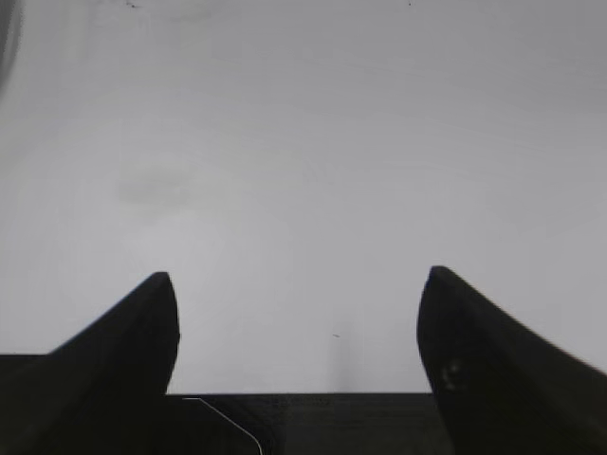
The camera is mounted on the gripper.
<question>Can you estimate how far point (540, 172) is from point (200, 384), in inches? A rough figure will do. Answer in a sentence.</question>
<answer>The Euclidean distance from point (200, 384) to point (540, 172) measures 11 in.</answer>
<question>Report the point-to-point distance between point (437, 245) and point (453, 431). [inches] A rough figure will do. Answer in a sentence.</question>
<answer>Point (437, 245) and point (453, 431) sit about 9 in from each other.</answer>
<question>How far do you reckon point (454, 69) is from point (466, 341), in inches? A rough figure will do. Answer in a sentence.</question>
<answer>Going straight from point (454, 69) to point (466, 341) covers 12 in.</answer>
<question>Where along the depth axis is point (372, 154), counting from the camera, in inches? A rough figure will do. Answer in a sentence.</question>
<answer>The distance from the camera to point (372, 154) comes out to 13 in.</answer>
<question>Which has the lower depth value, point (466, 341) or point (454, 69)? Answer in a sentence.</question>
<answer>Of point (466, 341) and point (454, 69), the camera is closer to point (466, 341).</answer>
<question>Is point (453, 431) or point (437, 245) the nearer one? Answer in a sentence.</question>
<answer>Measured from the camera, the closer of point (453, 431) and point (437, 245) is point (453, 431).</answer>
